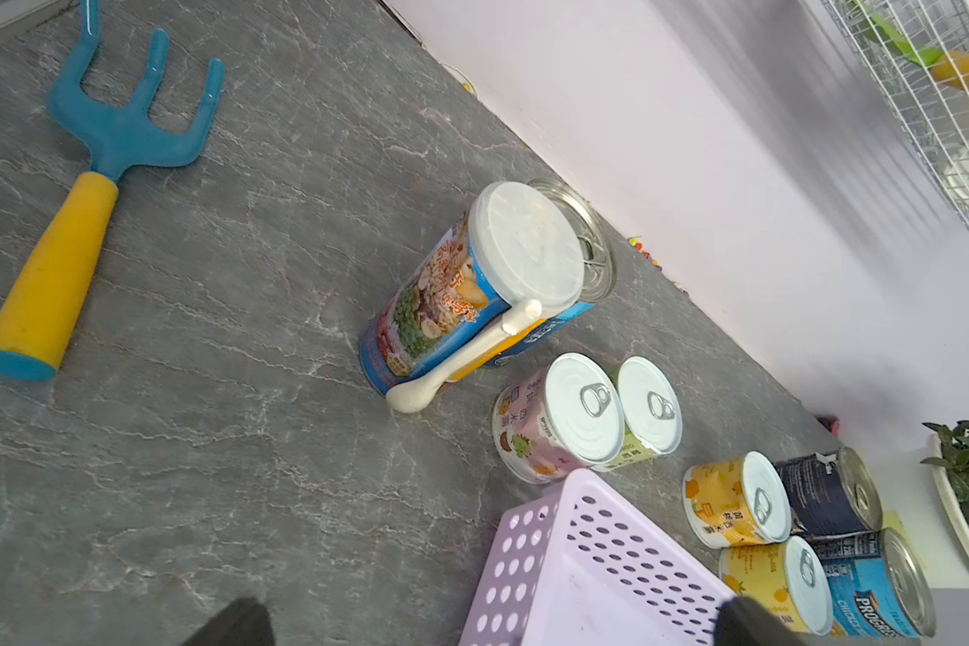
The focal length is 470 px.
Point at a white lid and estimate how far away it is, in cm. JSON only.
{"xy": [523, 239], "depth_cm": 22.0}
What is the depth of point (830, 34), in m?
0.427
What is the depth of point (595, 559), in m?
0.340
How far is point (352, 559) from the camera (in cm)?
26.4
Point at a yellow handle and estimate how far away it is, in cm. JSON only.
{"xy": [22, 352], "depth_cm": 19.5}
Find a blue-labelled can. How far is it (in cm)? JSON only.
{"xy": [874, 572], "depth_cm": 41.3}
